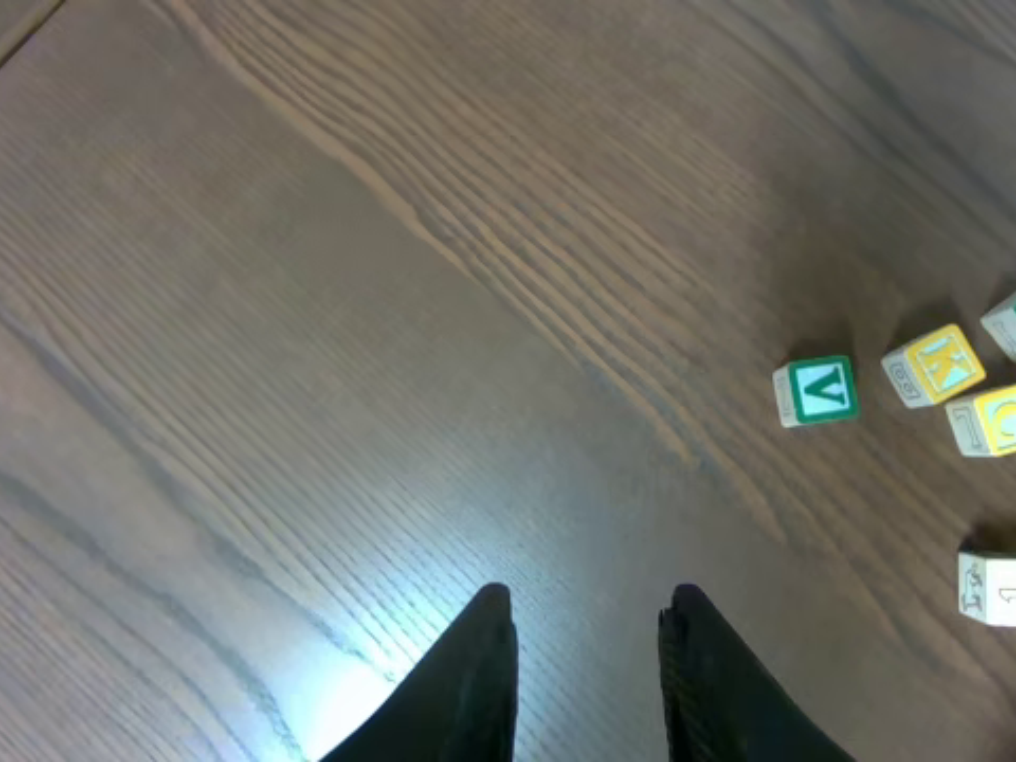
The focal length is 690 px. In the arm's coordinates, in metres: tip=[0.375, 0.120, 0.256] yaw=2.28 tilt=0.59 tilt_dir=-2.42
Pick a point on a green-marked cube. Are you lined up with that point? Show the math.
Green-marked cube: pixel (815, 382)
Where the gripper would land: (585, 515)
Gap right in the image ≈ 0.111 m
Gap up in the image ≈ 0.066 m
Image right, in the arm's axes = (cos(yaw), sin(yaw)) = (cos(2.28), sin(2.28)) = (-0.651, 0.759)
Image up, in the arm's axes = (-sin(yaw), cos(yaw)) = (-0.759, -0.651)
Move = gap right × image right + gap up × image up = 0.111 × (-0.651, 0.759) + 0.066 × (-0.759, -0.651) = (-0.122, 0.041) m
New position = tip + move = (0.375, 0.120) + (-0.122, 0.041) = (0.253, 0.161) m
Length of the move = √((-0.122)² + 0.041²) = 0.129 m
Lined up (within 0.02 m)? 0.129 ≥ 0.02, so no
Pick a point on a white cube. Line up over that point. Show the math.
White cube: pixel (1004, 583)
Where the gripper would land: (585, 515)
Gap right in the image ≈ 0.195 m
Gap up in the image ≈ -0.028 m
Image right, in the arm's axes = (cos(yaw), sin(yaw)) = (cos(2.28), sin(2.28)) = (-0.651, 0.759)
Image up, in the arm's axes = (-sin(yaw), cos(yaw)) = (-0.759, -0.651)
Move = gap right × image right + gap up × image up = 0.195 × (-0.651, 0.759) + (-0.028) × (-0.759, -0.651) = (-0.106, 0.166) m
New position = tip + move = (0.375, 0.120) + (-0.106, 0.166) = (0.269, 0.286) m
Length of the move = √((-0.106)² + 0.166²) = 0.197 m
Already lined up (within 0.02 m)? 0.197 ≥ 0.02, so no
